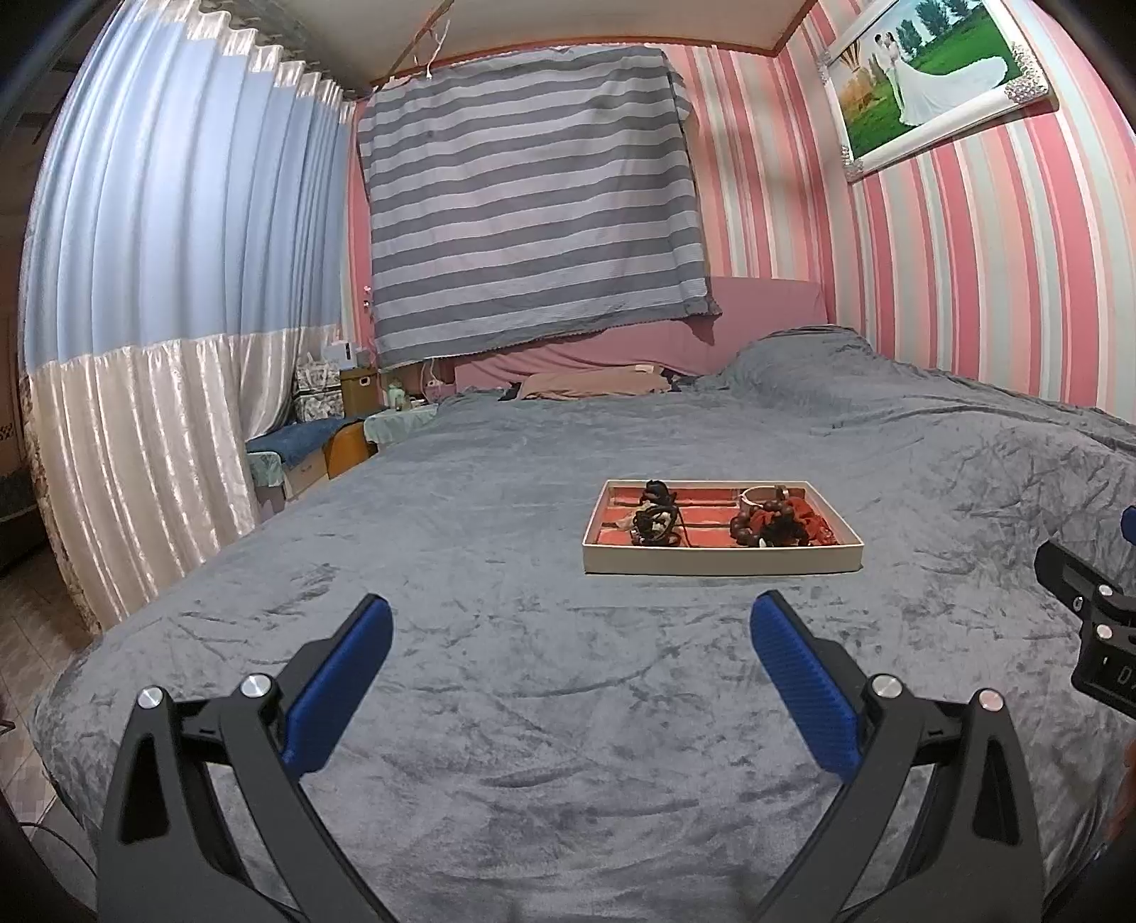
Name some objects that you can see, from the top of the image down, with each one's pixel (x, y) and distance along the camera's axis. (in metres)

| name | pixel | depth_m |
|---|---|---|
| gray striped curtain | [526, 197] | 1.900 |
| pink headboard | [752, 309] | 2.017 |
| brown pillow | [629, 380] | 1.962 |
| brown storage box | [359, 386] | 2.212 |
| blue folded cloth | [293, 442] | 1.670 |
| brown storage box | [599, 556] | 0.480 |

